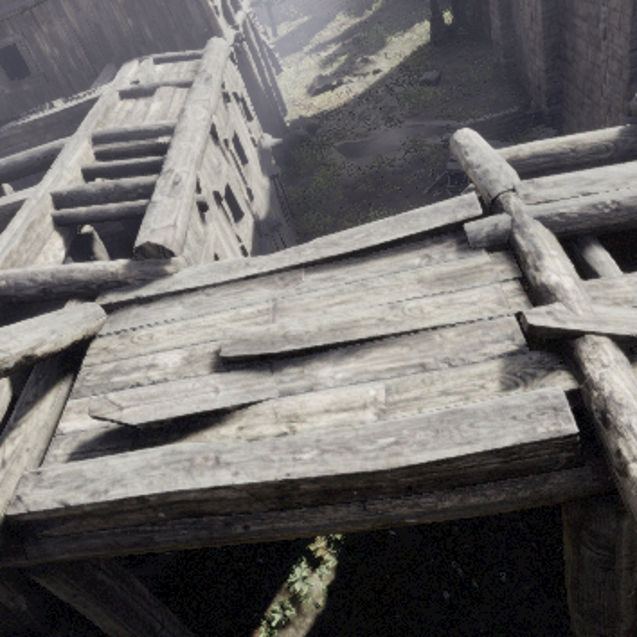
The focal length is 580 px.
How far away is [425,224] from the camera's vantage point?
5810mm

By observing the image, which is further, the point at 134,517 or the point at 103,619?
the point at 103,619

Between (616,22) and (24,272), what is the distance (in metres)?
11.5

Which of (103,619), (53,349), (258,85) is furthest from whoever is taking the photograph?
(258,85)

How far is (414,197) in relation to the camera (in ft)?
54.5

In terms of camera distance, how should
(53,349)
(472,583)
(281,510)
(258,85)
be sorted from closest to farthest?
(281,510) < (53,349) < (472,583) < (258,85)

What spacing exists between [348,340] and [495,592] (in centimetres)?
559

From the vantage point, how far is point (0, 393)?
6375 millimetres

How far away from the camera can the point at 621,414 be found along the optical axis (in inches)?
153

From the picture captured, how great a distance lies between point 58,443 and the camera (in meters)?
5.18

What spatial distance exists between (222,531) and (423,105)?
1941cm

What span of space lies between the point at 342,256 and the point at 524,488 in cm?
270

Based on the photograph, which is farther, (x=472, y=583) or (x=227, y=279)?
(x=472, y=583)

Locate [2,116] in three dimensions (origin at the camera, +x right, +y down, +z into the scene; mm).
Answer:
(-9334, -5977, 15652)

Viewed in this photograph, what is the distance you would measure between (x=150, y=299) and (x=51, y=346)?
1.31 meters

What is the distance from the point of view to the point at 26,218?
25.0ft

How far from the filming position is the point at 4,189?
34.1 feet

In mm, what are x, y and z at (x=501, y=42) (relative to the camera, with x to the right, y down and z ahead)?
(6216, -9536, 19393)

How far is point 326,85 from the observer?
2385cm

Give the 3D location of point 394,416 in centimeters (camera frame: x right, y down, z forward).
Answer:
(55, 70, 446)

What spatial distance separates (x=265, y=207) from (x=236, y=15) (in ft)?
31.3

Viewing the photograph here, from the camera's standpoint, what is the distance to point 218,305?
5.99 meters

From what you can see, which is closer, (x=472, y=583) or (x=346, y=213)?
(x=472, y=583)
